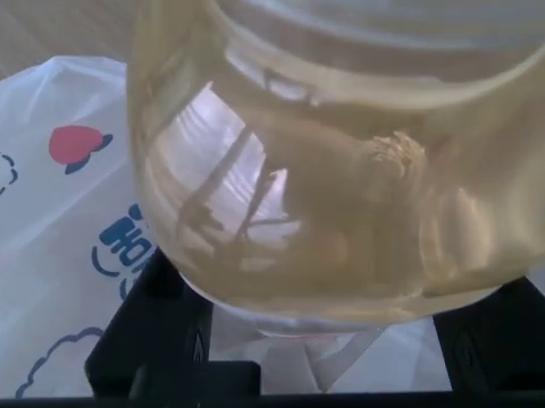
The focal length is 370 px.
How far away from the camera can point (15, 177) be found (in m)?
0.162

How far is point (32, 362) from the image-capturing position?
16.1 cm

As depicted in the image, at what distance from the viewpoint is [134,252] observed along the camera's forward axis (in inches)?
7.16

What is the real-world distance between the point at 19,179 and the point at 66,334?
0.072 meters

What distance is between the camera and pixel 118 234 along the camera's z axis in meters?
0.182

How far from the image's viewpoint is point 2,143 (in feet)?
0.512

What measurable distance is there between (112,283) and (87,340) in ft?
0.087

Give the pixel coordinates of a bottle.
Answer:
(374, 170)

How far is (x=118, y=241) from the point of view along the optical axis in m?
0.182

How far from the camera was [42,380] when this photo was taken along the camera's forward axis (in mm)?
161

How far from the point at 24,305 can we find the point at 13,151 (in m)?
0.068

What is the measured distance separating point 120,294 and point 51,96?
94mm

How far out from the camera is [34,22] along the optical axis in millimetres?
287

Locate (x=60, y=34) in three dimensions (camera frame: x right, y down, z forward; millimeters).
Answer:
(-160, -129, 280)

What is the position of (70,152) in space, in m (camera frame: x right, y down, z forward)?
(-0.093, -0.024, 0.173)
